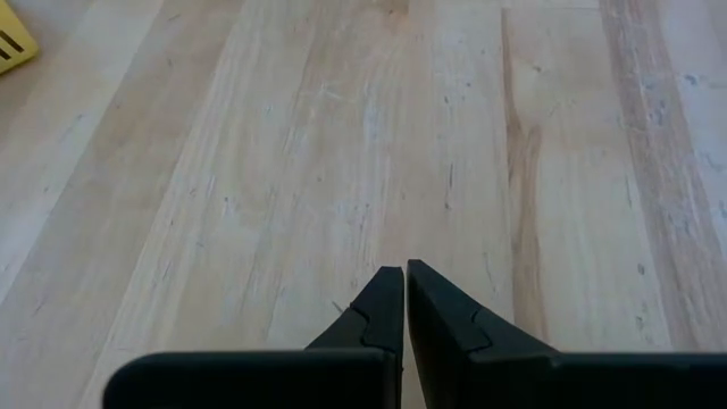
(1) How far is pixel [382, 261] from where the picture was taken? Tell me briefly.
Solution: Looking through the camera, pixel [382, 261] is about 13.5 cm away.
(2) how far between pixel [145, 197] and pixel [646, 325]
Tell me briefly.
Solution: Going straight from pixel [145, 197] to pixel [646, 325] covers 19.3 cm.
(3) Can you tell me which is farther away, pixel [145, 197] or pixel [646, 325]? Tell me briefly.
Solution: Of pixel [145, 197] and pixel [646, 325], the one with the larger depth is pixel [145, 197].
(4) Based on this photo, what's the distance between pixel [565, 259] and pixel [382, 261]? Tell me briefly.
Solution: Straight-line distance, pixel [565, 259] to pixel [382, 261]: 6.5 cm.
